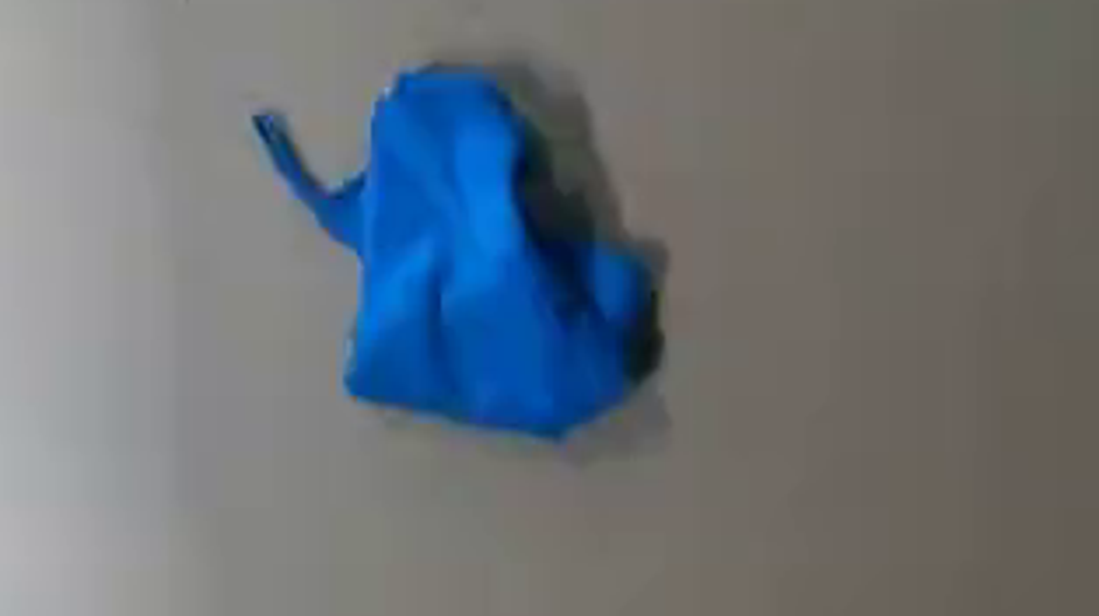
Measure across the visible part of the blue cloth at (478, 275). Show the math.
Physical span ≈ 15.5 cm
Edges: (408, 74), (533, 430)
Apparent span = √((533 − 408)² + (430 − 74)²) = 377 px
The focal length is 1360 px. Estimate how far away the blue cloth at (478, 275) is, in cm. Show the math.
Depth = focal length × physical span / apparent span = 1360 × 15.5 / 377 = 55.9 cm
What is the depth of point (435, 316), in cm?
55.7
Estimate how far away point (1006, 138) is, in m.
0.573
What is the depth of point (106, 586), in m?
0.606
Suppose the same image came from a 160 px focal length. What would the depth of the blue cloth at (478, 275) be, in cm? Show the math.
Depth = focal length × physical span / apparent span = 160 × 15.5 / 377 = 6.6 cm
